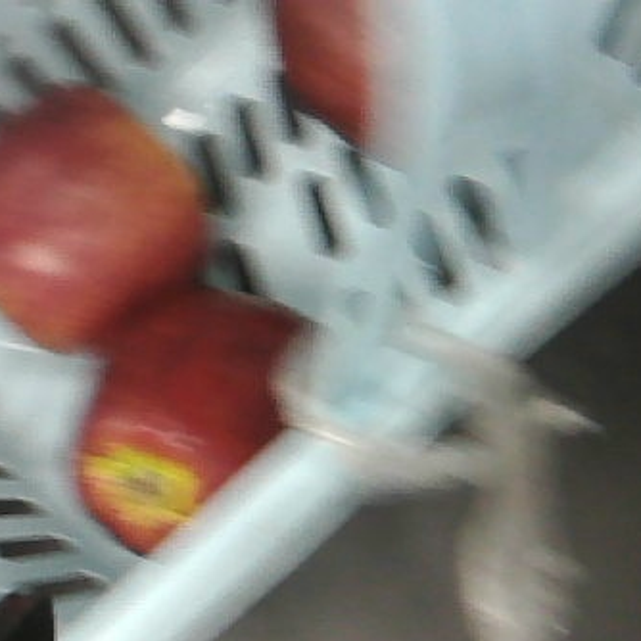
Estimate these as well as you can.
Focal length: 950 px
Across, is the apple bigger than 100mm?
Answer:
no
What is the distance between the camera and the apple, in millimetres? A rough figure will do. Reply in plain English.
Answer:
Close to 258mm.
